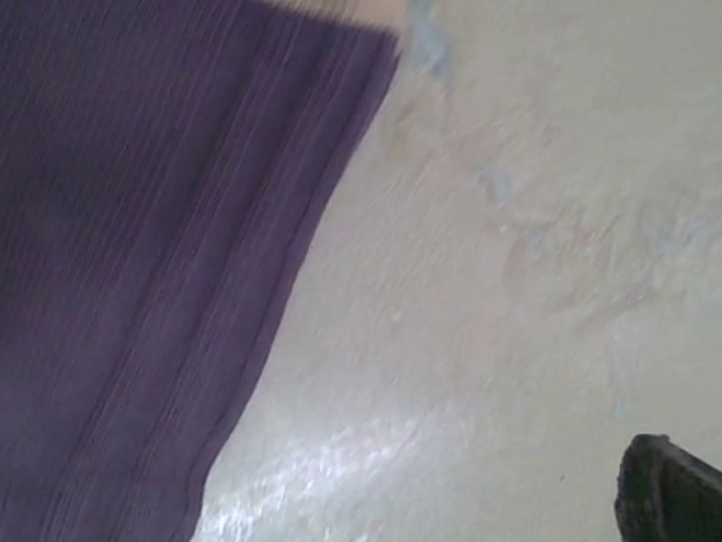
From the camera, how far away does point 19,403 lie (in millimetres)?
146

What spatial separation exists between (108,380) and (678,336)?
7.53 inches

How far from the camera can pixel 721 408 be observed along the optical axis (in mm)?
273

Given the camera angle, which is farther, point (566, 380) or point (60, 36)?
point (566, 380)

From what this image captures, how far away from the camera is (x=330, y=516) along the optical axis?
19.1cm

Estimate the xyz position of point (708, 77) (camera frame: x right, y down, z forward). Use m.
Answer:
(0.117, -0.066, 0.255)

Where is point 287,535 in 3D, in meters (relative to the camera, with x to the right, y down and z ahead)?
(-0.019, 0.066, 0.184)

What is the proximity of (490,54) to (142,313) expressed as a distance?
0.394 feet

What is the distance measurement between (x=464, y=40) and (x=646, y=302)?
10.9 centimetres

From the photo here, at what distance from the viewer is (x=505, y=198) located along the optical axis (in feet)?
0.696

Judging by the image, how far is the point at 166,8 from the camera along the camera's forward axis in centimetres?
14.6

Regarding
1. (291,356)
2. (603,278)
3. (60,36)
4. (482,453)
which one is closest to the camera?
(60,36)

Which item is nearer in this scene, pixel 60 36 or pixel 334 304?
pixel 60 36

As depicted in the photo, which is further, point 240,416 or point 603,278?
point 603,278

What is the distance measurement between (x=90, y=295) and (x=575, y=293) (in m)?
0.148

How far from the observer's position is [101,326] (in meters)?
0.149

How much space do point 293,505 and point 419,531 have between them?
4.2 centimetres

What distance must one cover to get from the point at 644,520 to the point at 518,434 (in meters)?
0.131

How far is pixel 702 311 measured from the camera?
10.35 inches

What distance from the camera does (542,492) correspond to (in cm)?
23.0

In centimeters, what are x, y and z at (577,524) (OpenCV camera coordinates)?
(6.7, 7.9, 23.9)

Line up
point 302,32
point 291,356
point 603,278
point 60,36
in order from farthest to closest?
1. point 603,278
2. point 291,356
3. point 302,32
4. point 60,36

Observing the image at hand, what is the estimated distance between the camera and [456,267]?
0.205m
